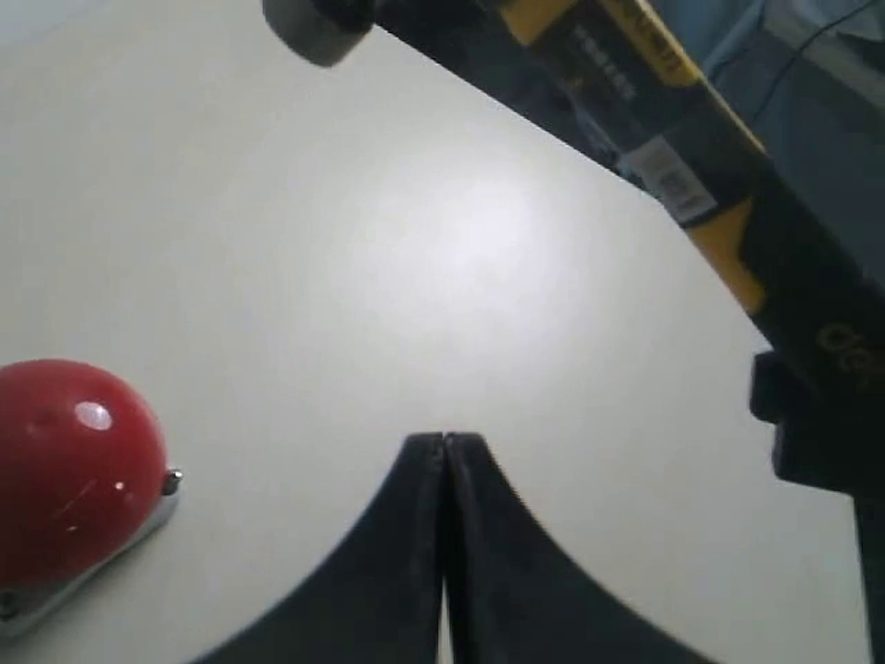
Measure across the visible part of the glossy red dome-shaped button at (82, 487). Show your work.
Real size ≈ 8.1 cm
Edge pixels: (82, 364), (82, 572)
Size in pixels = 572 - 364 = 208 px
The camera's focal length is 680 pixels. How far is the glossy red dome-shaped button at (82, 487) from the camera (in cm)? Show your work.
Distance = focal length · real size / size in pixels = 680 · 8.1 / 208 = 26.5 cm
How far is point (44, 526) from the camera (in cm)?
24.4
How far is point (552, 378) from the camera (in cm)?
47.2
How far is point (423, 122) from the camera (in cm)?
58.1
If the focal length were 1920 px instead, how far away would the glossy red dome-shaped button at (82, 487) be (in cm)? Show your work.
Distance = focal length · real size / size in pixels = 1920 · 8.1 / 208 = 74.8 cm
